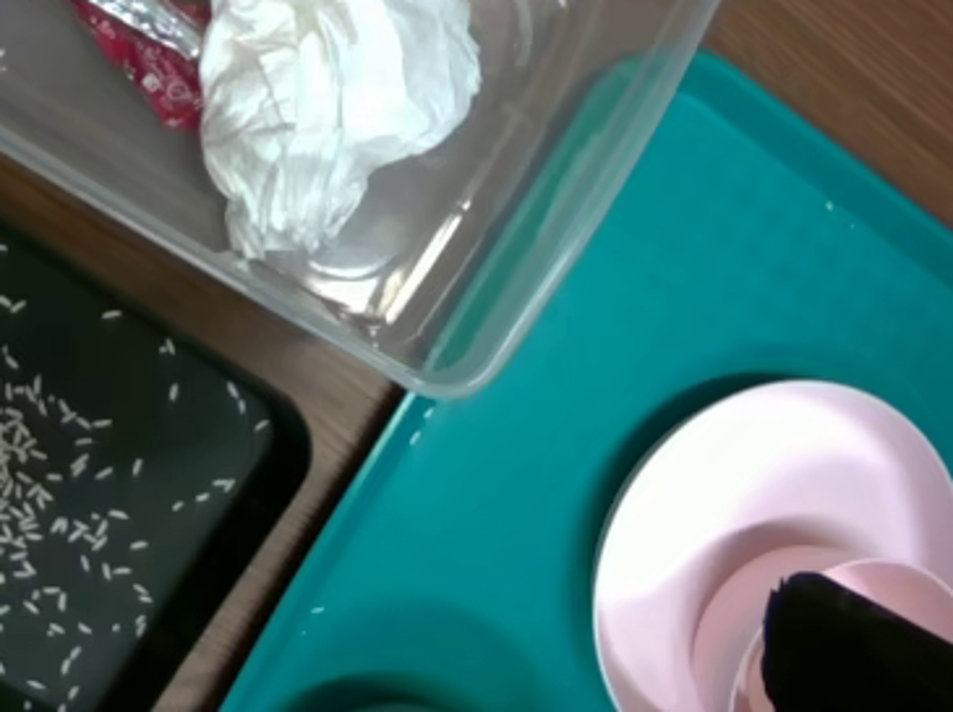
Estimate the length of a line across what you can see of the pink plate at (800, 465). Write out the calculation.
Physical size: about 18.3 cm
Edges: (603, 672), (922, 435)
Apparent size = sqrt((922 - 603)^2 + (672 - 435)^2) = 397 px
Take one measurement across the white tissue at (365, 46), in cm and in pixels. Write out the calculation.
Physical size: about 10.0 cm
Edges: (204, 46), (476, 46)
Apparent size = 476 - 204 = 272 px
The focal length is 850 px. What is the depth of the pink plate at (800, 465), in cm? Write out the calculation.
Depth = focal length * physical size / apparent size = 850 * 18.3 / 397 = 39.2 cm
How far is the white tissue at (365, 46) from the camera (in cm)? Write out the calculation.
Depth = focal length * physical size / apparent size = 850 * 10.0 / 272 = 31.2 cm
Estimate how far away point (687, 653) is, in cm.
37.9
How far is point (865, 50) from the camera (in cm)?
39.1
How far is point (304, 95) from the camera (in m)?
0.292
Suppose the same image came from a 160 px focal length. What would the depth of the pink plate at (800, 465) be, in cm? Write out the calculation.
Depth = focal length * physical size / apparent size = 160 * 18.3 / 397 = 7.4 cm
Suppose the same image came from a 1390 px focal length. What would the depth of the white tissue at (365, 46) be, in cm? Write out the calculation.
Depth = focal length * physical size / apparent size = 1390 * 10.0 / 272 = 51.1 cm
